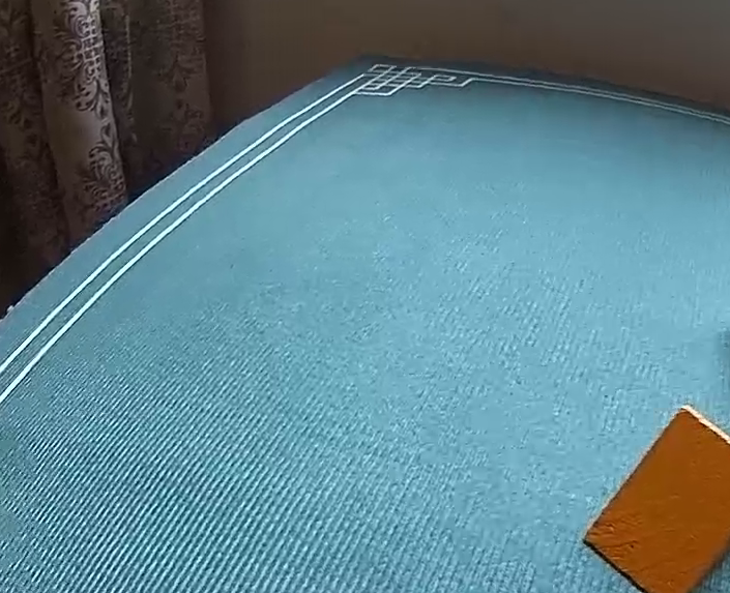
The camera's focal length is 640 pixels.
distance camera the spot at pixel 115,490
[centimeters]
17.0 cm

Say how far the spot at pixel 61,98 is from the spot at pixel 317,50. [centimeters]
25.4 cm

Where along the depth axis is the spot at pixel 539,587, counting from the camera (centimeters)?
12.9 cm

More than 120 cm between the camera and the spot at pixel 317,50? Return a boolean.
False

